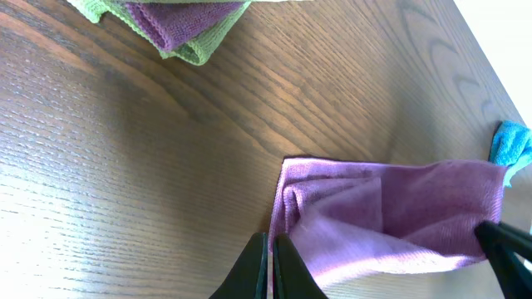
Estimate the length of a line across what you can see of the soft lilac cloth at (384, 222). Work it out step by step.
True size: about 17.1 cm
Edge pixels: (271, 221), (476, 224)
Size in pixels = sqrt((476 - 271)^2 + (224 - 221)^2) = 205 px
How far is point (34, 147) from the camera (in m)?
0.155
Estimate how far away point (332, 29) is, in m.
0.283
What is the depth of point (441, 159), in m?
0.448
